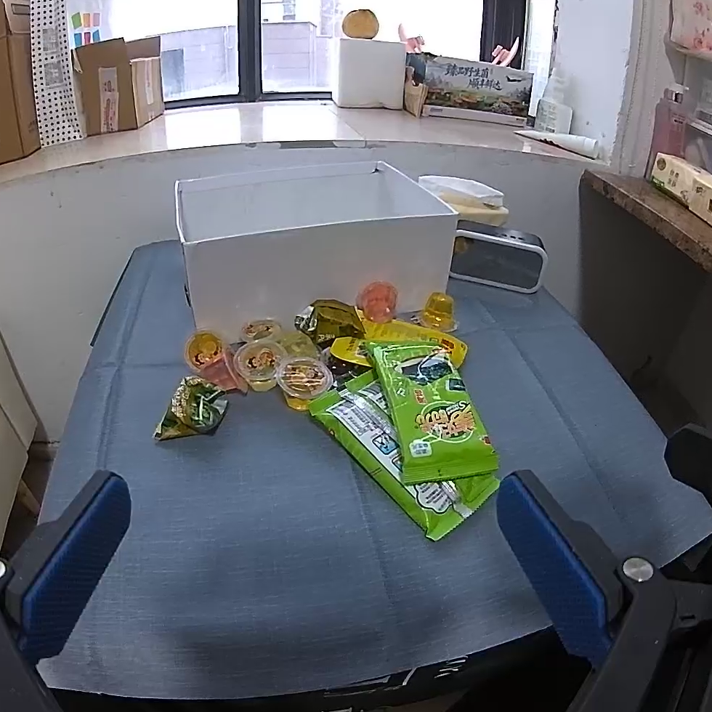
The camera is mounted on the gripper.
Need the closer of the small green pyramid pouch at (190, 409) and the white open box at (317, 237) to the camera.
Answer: The small green pyramid pouch is closer.
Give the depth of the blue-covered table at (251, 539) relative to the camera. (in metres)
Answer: That's 0.285 metres.
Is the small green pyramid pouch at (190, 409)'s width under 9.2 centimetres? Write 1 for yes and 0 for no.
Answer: 1
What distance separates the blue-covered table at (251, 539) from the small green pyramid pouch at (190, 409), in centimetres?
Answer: Estimated: 11.6 centimetres.
